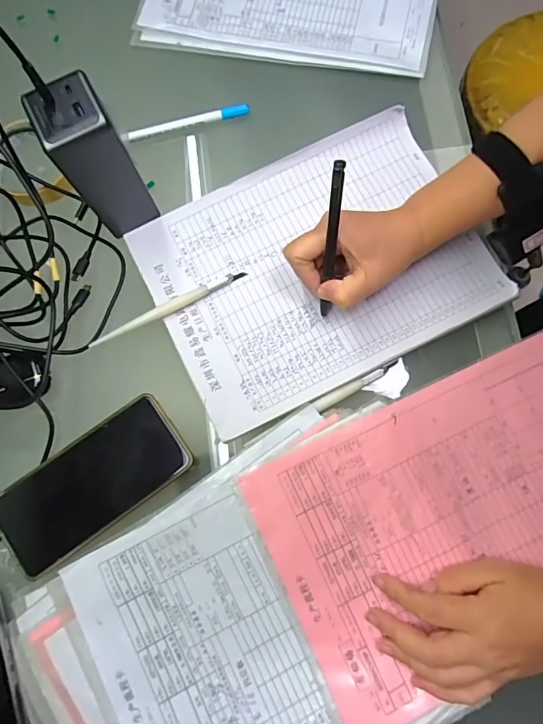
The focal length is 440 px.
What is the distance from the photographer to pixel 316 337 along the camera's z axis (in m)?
0.387

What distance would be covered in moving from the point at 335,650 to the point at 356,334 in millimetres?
252

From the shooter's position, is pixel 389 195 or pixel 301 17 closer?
pixel 389 195

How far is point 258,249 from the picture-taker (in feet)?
1.330

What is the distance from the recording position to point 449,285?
391 mm

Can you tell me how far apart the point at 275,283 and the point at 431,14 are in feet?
1.100

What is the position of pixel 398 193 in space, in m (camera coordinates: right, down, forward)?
(0.120, -0.159, 0.414)

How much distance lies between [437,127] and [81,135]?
0.348 metres

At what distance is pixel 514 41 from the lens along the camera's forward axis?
2.614 feet

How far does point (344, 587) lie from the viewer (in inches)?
13.37

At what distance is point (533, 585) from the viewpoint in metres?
0.311

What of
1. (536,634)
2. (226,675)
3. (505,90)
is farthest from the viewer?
(505,90)

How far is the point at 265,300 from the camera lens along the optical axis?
396mm

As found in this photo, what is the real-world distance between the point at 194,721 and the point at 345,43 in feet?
2.054

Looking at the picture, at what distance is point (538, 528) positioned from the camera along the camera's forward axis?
0.353m

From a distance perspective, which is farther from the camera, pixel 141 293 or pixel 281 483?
pixel 141 293

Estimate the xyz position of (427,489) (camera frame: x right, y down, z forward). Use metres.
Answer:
(0.126, 0.104, 0.353)

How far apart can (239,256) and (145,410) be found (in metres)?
0.162

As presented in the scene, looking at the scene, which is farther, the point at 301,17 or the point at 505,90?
the point at 505,90

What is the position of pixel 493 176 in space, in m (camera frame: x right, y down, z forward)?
(0.167, -0.140, 0.329)

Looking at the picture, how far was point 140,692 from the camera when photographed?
1.078 ft

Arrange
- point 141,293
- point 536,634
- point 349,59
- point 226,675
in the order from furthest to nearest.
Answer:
1. point 349,59
2. point 141,293
3. point 226,675
4. point 536,634

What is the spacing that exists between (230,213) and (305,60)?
0.187 metres
